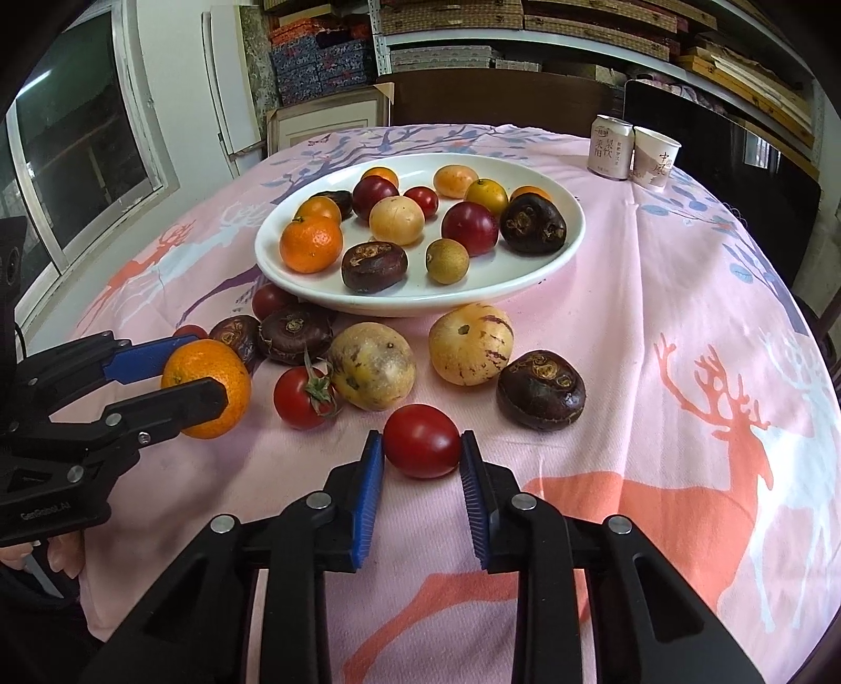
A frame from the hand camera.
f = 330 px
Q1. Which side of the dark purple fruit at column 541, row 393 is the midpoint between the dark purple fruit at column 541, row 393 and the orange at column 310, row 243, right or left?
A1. left

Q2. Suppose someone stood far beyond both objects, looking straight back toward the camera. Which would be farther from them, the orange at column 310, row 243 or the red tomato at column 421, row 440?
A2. the red tomato

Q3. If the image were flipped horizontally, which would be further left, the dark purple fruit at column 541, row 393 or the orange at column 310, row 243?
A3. the dark purple fruit

